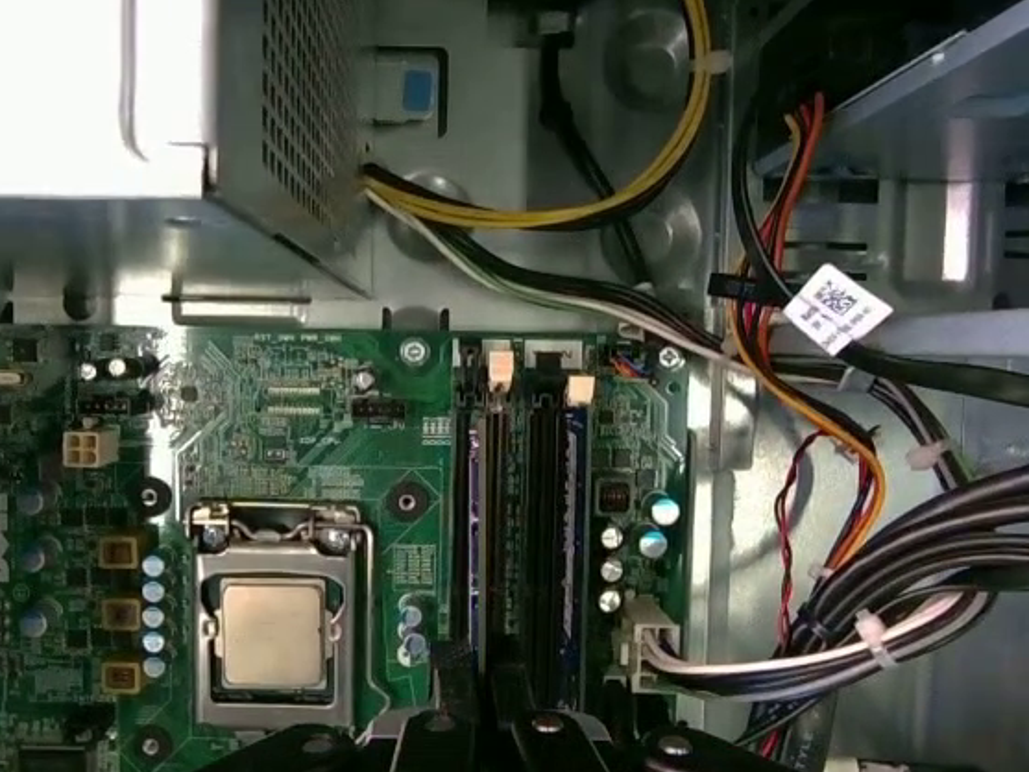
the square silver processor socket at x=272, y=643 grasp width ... 3.1 cm
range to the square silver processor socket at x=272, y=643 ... 20.8 cm
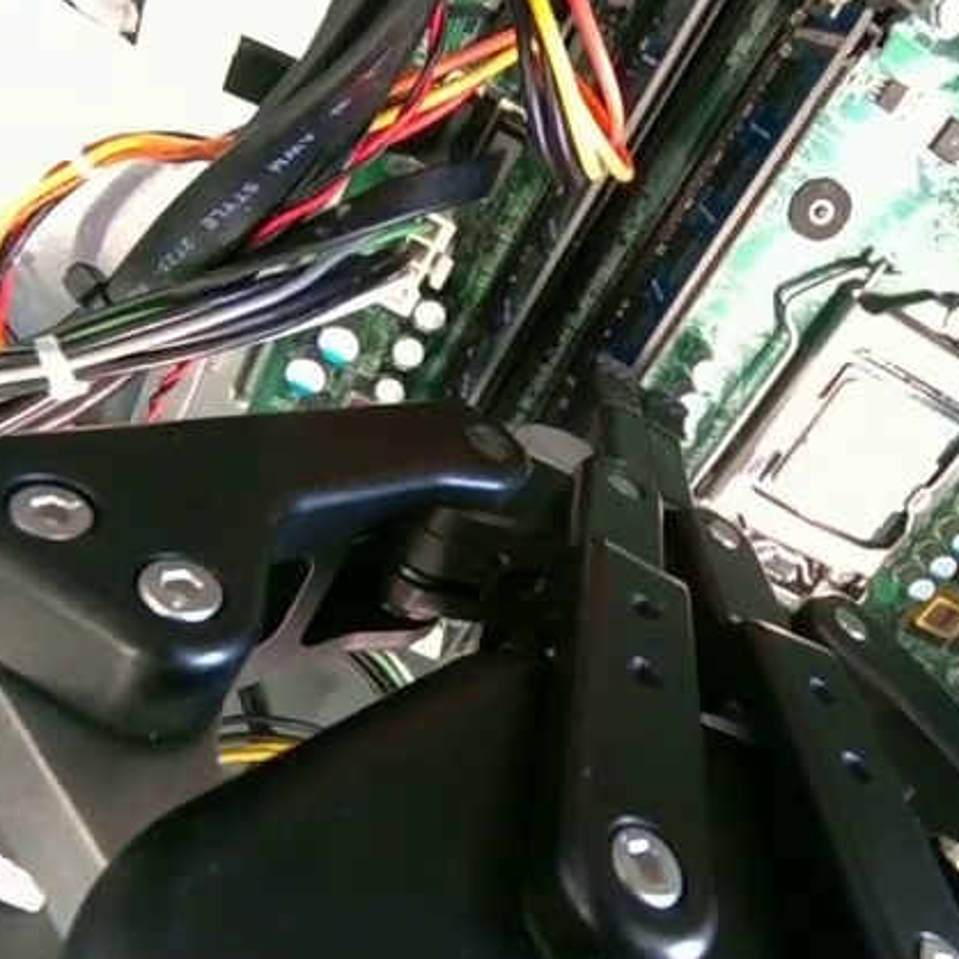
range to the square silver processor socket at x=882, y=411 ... 18.8 cm
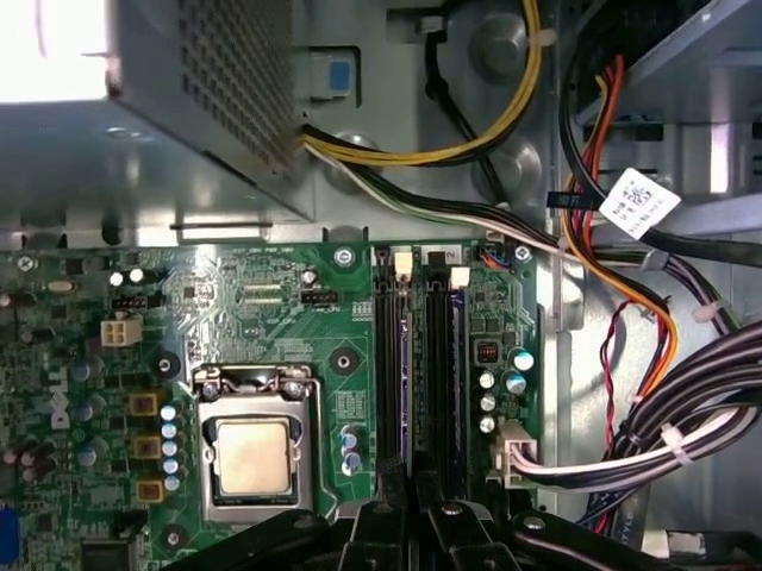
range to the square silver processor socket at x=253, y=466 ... 19.2 cm
